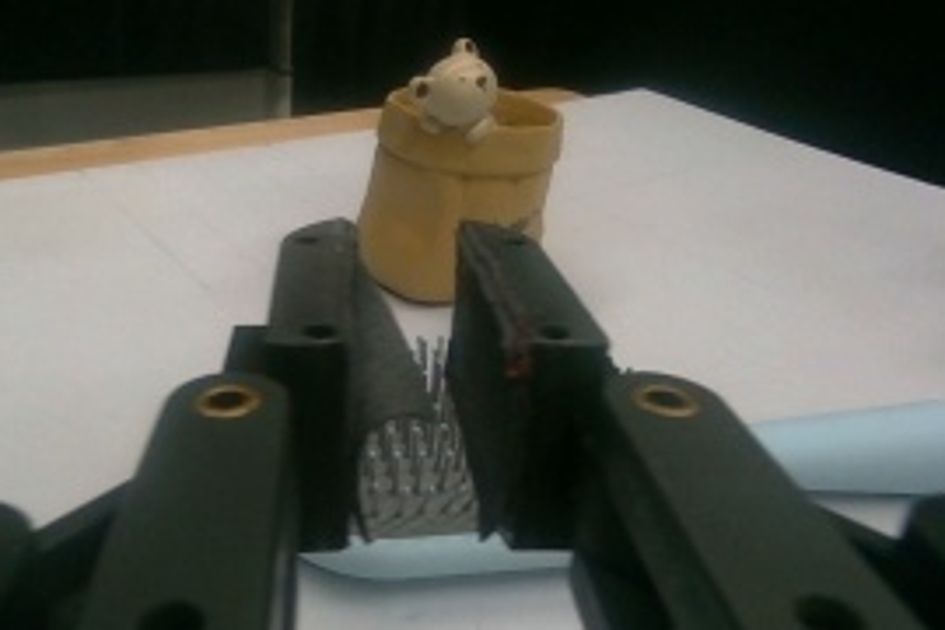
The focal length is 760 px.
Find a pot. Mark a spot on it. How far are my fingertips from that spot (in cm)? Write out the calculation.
Where the fingertips would meet: pixel (430, 377), depth ≈ 11.2 cm
Pot: pixel (463, 194), depth ≈ 30.1 cm
Forward = object depth − fingertip depth = 30.1 − 11.2 = 18.9 cm
Right of the fingertips ≈ 2.9 cm
Down from the fingertips ≈ -6.4 cm
Distance = √(forward² + right² + down²) = √(18.9² + 2.9² + (-6.4)²) = 20.2 cm
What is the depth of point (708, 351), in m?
0.32
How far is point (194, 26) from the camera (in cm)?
179.5
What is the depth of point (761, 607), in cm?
5.4
